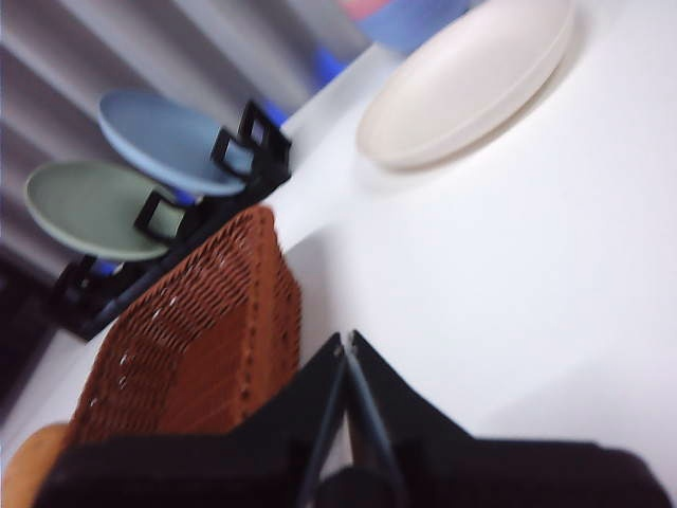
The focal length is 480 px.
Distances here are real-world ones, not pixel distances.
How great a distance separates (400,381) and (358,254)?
0.885ft

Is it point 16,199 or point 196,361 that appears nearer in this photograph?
point 196,361

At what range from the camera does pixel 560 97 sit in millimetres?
326

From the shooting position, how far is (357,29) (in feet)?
2.368

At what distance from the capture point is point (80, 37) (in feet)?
2.263

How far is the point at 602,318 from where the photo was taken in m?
0.207

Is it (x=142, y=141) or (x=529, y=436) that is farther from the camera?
(x=142, y=141)

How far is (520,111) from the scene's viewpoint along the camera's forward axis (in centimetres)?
34.5

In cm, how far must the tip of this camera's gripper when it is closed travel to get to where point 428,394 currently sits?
13.1

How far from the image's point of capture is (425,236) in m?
0.327

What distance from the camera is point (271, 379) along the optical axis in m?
0.253

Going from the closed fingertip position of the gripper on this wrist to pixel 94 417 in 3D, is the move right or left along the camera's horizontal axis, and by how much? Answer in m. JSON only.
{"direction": "left", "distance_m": 0.189}

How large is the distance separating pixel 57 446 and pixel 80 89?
0.567 metres

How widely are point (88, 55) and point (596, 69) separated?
0.687 m

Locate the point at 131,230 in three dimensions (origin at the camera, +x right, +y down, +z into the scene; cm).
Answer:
(-29.1, -3.0, 64.8)

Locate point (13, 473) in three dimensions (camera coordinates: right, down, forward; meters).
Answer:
(-0.255, 0.169, 0.363)

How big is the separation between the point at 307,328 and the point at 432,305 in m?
0.109

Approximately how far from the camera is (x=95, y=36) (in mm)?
691

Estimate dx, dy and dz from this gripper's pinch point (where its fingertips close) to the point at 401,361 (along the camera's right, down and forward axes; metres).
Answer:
(0.029, 0.031, 0.143)

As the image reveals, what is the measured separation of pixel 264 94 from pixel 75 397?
506 mm

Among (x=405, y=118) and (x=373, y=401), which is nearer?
(x=373, y=401)

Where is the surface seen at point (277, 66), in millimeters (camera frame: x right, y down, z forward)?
(-107, -287, 737)

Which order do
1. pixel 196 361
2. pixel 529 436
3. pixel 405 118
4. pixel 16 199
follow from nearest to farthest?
pixel 529 436
pixel 196 361
pixel 405 118
pixel 16 199

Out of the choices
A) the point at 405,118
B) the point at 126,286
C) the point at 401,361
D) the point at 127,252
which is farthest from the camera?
the point at 126,286

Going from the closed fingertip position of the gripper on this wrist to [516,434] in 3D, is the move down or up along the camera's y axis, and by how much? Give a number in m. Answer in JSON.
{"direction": "down", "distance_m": 0.046}

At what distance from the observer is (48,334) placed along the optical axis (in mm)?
921

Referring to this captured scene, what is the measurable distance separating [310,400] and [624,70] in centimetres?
31.2
